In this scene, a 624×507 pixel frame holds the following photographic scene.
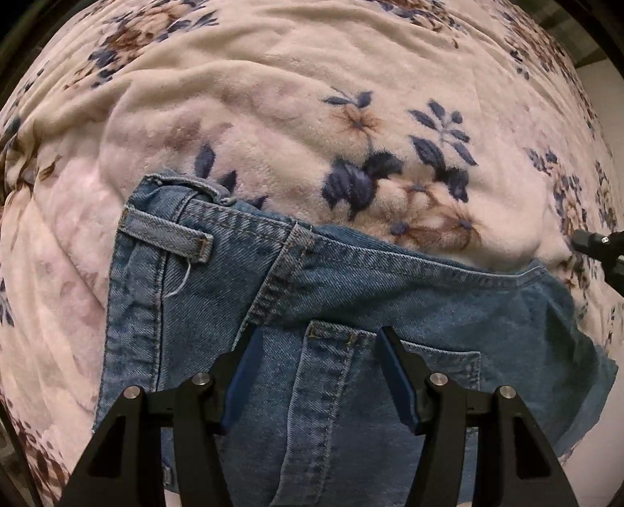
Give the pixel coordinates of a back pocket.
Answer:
[381, 378]

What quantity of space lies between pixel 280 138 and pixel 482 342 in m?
0.184

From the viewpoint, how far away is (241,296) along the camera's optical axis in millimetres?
115

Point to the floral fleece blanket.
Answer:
(275,111)

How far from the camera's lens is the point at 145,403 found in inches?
2.35

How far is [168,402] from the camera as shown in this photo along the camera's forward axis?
0.063 metres

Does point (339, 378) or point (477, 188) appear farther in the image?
point (477, 188)

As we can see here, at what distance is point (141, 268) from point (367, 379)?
0.136 m

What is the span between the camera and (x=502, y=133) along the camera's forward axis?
6.70 inches

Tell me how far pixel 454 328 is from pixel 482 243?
0.065 m

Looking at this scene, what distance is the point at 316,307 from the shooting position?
0.118 meters

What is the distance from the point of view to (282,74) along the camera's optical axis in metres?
0.140

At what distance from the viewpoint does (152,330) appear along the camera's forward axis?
0.359ft

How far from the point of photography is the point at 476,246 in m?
0.144

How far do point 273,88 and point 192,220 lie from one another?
4.03 inches

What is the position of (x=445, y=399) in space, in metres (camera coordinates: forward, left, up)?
(0.059, -0.041, -0.044)

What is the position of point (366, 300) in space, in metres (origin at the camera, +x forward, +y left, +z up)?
(0.120, -0.027, -0.023)

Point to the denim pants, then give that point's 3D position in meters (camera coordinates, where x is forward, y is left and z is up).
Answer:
[316, 313], at (0.119, -0.002, -0.029)

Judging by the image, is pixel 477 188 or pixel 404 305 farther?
pixel 477 188
